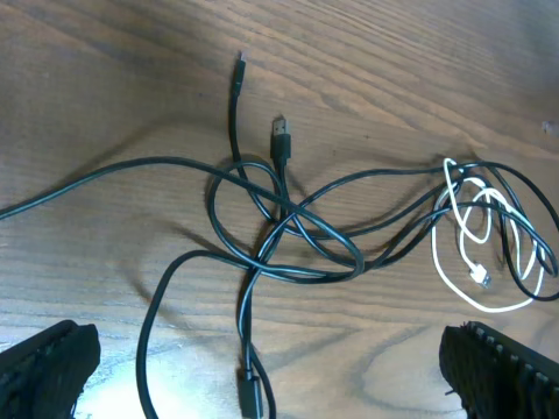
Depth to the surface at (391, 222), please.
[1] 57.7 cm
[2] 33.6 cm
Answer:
2
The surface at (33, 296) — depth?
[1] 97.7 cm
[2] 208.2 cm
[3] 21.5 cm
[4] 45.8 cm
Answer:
3
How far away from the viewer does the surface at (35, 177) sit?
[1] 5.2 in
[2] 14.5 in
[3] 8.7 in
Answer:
3
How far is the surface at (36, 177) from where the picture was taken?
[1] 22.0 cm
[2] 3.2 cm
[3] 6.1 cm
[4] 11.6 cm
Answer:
1
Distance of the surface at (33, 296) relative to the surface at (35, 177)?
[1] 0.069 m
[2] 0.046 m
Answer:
1
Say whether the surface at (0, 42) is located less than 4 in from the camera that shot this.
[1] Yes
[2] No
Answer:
2
